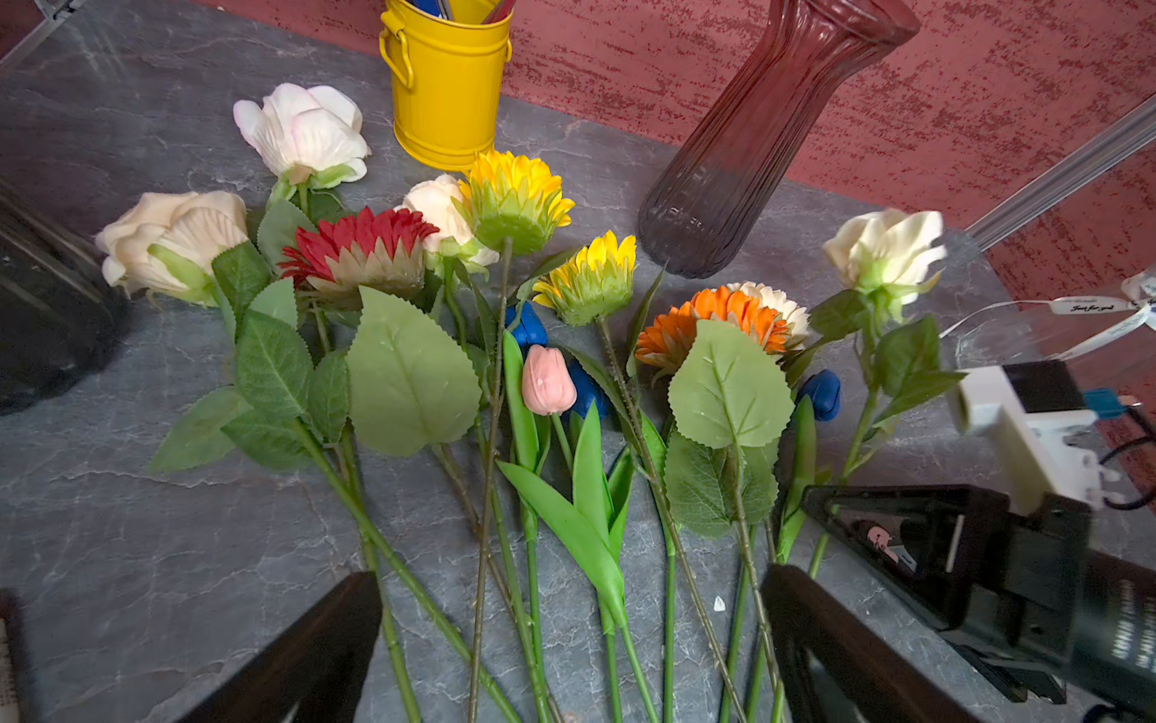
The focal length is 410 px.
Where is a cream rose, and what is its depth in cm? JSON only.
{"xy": [178, 224], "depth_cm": 22.0}
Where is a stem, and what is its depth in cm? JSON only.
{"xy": [507, 244], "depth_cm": 30.1}
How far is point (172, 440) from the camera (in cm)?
21.9
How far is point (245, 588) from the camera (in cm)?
20.1
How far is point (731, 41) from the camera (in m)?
0.443
